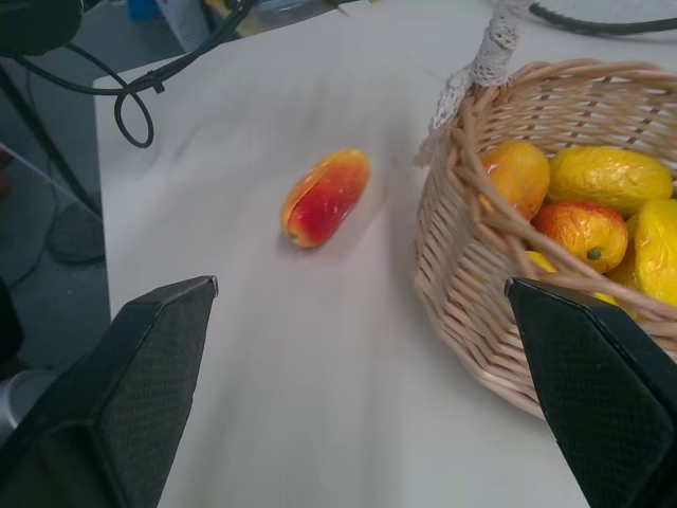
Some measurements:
- What's the as-the-crow-flies distance from the spot at [415, 434] to the spot at [149, 343]? Answer in millimetres.
- Measured in 3D, the distance from the spot at [415, 434] to the spot at [149, 343] is 198 millimeters.
- So which is further, the spot at [619, 220] or the spot at [214, 239]?
- Between the spot at [619, 220] and the spot at [214, 239], the object deeper in the scene is the spot at [214, 239].
- Need depth of the spot at [341, 343] from the camera. Answer in millimetres.
- The camera depth at the spot at [341, 343] is 272 millimeters.
